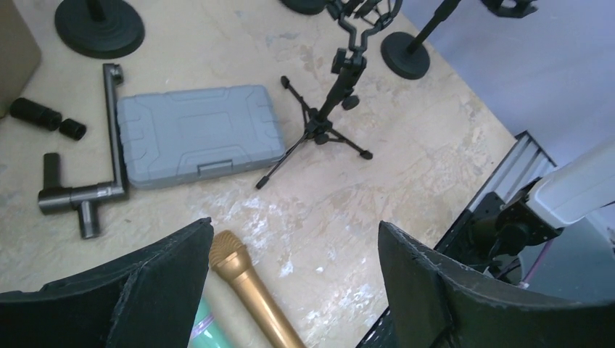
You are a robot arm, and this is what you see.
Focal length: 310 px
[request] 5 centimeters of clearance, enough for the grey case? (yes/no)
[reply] no
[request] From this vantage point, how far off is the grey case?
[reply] around 39.6 centimeters
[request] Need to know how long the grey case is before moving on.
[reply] around 19.4 centimeters
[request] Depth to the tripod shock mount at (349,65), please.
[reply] around 32.5 centimeters
